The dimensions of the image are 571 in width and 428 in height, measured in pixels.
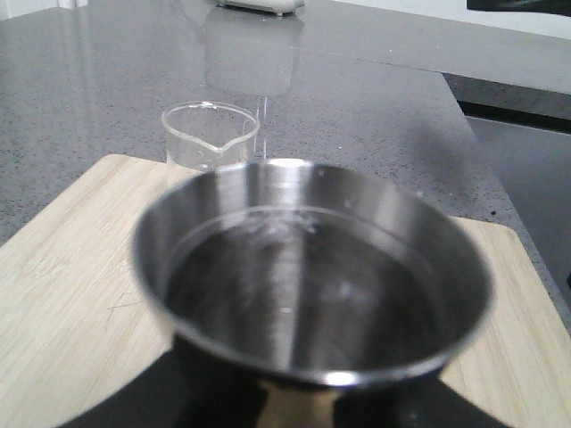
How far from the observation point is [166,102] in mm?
439

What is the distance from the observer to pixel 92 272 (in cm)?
20.8

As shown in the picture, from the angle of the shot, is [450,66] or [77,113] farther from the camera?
[450,66]

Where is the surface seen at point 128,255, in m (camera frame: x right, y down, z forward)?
(-0.079, 0.030, 0.221)

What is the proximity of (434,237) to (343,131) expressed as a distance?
35.0 centimetres

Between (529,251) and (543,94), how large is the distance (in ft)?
1.611

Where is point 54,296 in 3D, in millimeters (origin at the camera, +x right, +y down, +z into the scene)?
(-100, 44, 193)

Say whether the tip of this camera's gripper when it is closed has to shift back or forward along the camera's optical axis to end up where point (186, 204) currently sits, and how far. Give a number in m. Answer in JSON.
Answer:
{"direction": "back", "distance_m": 0.020}

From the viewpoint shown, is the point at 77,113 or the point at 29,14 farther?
the point at 29,14

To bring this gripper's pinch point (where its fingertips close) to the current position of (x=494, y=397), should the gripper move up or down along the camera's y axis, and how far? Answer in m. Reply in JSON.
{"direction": "down", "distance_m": 0.048}

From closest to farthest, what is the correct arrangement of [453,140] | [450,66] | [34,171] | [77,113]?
[34,171]
[77,113]
[453,140]
[450,66]

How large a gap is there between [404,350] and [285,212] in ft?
0.151

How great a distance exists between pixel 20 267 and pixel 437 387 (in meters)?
0.197

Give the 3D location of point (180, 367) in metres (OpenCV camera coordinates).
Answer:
(-0.017, 0.028, 0.073)

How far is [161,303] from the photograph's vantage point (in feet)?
0.217

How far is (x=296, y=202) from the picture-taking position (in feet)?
0.384

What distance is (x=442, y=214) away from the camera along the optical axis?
0.321 feet

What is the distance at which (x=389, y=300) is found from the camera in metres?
0.104

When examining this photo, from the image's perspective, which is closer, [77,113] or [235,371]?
[235,371]

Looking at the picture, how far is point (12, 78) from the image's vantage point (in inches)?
17.23

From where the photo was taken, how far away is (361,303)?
0.107 metres

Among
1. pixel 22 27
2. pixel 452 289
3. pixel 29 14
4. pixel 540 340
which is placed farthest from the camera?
pixel 29 14

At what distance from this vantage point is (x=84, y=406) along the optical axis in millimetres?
155

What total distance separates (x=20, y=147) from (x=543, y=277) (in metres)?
0.372

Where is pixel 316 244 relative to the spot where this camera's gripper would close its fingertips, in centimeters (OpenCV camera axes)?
(0.8, -2.0, 0.0)

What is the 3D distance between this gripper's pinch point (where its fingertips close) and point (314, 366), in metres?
0.014
